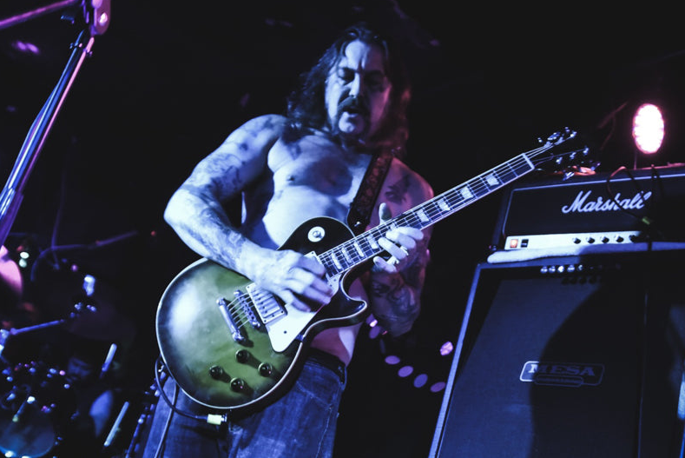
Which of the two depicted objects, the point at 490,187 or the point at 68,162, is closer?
the point at 490,187

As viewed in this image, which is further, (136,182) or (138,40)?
(136,182)

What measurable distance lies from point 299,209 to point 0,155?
182 inches

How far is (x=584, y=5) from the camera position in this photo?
3.04m

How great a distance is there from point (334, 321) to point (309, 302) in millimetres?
103

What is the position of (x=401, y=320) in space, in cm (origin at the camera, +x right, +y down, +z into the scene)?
(23, 35, 226)

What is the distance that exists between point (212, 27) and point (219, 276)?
2.94 meters

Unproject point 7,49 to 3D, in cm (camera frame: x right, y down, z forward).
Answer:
(-296, -158, 530)

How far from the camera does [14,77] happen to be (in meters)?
5.50

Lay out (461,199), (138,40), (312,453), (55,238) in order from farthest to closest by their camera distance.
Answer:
(55,238) > (138,40) > (461,199) > (312,453)

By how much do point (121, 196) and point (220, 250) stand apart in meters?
4.29

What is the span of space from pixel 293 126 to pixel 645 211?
1450mm

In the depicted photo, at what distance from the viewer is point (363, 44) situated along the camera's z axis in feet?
9.00

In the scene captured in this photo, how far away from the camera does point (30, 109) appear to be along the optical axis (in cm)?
564

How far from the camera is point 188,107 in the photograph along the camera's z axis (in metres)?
5.33

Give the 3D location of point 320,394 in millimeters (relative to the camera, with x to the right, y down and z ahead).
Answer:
(-70, 540, 1909)

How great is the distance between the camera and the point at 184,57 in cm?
481

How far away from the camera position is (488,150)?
374 centimetres

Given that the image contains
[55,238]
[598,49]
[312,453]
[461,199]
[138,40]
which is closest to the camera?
[312,453]

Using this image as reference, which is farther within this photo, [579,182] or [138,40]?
[138,40]

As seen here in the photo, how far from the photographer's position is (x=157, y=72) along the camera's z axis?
507cm

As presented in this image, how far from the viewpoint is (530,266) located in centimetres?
219

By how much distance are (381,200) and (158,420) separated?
3.81 ft
